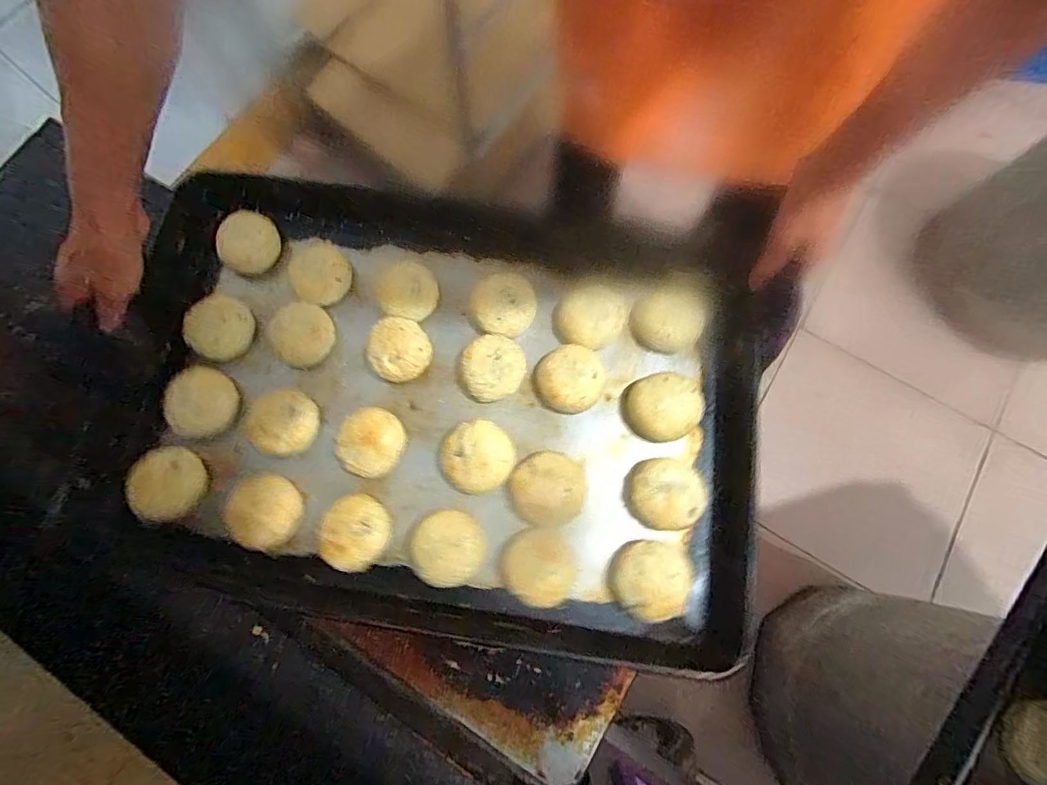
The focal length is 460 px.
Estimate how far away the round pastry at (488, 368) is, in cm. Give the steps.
Opposite edges: (457, 368), (526, 368)
True span ~ 6.8 cm
Apparent span = 526 - 457 = 69 px
Depth = focal length * true span / apparent span = 460 * 6.8 / 69 = 45.3 cm
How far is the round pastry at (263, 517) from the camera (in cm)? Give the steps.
Opposite edges: (223, 512), (304, 512)
True span ~ 7.4 cm
Apparent span = 304 - 223 = 81 px
Depth = focal length * true span / apparent span = 460 * 7.4 / 81 = 42.0 cm
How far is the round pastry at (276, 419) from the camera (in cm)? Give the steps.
Opposite edges: (242, 423), (320, 423)
True span ~ 7.5 cm
Apparent span = 320 - 242 = 78 px
Depth = focal length * true span / apparent span = 460 * 7.5 / 78 = 44.2 cm
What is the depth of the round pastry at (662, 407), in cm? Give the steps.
Opposite edges: (620, 407), (704, 407)
True span ~ 8.0 cm
Apparent span = 704 - 620 = 84 px
Depth = focal length * true span / apparent span = 460 * 8.0 / 84 = 43.8 cm
